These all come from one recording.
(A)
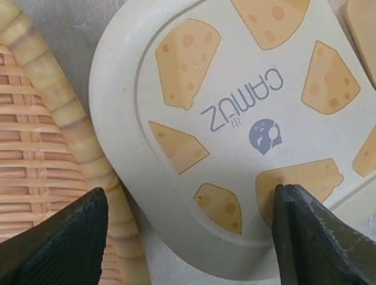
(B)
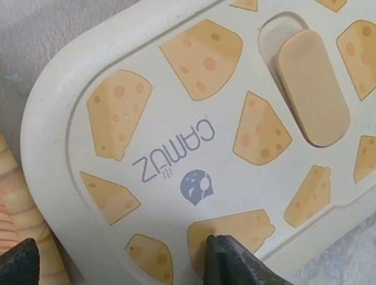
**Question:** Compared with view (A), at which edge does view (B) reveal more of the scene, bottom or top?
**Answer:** top

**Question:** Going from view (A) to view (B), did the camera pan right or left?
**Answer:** right

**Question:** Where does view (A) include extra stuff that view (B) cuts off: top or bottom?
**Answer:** bottom

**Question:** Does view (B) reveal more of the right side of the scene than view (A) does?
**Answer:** yes

